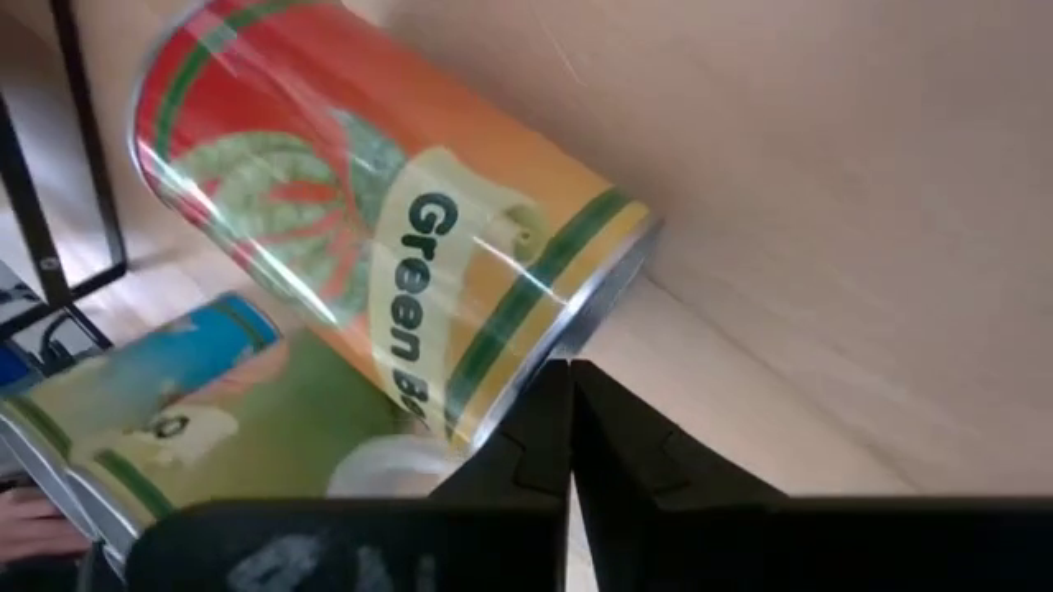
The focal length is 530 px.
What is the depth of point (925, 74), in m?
0.09
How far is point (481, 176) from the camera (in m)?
0.10
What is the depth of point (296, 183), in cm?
10.0
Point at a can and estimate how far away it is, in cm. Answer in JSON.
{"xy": [454, 247], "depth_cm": 9.2}
